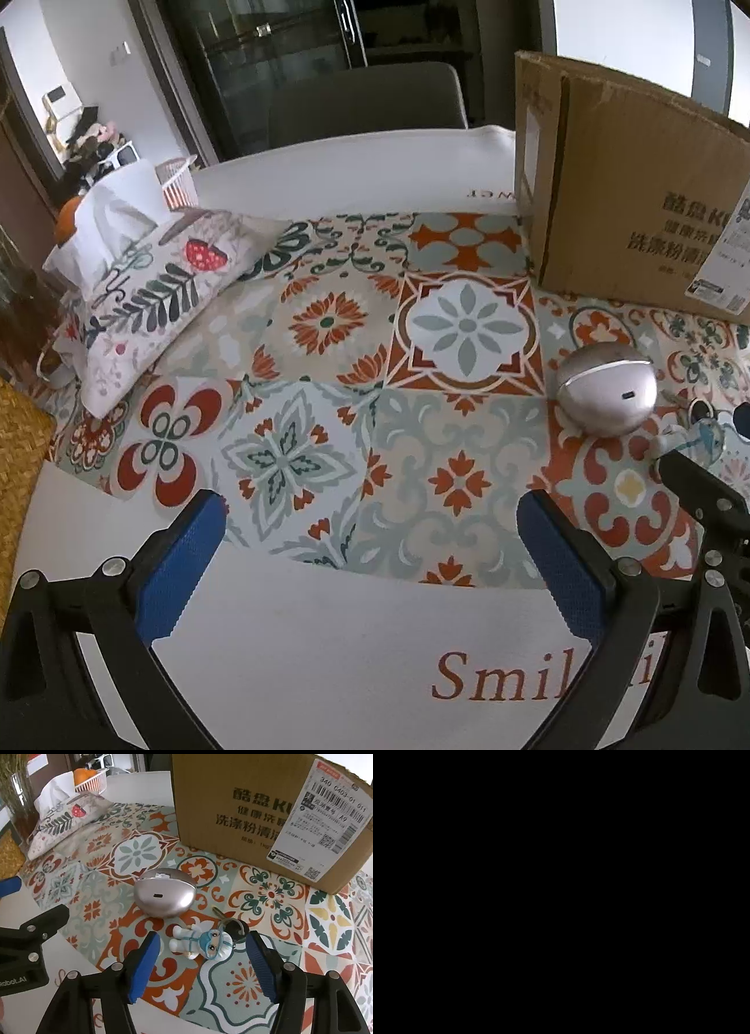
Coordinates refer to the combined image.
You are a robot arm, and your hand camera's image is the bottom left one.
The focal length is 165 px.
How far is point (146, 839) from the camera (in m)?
0.232
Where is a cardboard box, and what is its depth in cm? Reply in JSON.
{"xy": [275, 814], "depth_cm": 13.2}
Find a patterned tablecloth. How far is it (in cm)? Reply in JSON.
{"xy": [266, 894], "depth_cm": 17.6}
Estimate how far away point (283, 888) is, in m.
0.182
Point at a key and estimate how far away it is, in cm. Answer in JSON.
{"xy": [233, 925], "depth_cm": 14.9}
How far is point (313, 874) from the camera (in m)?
0.165
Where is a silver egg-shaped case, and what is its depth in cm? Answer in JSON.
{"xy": [165, 895], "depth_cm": 14.2}
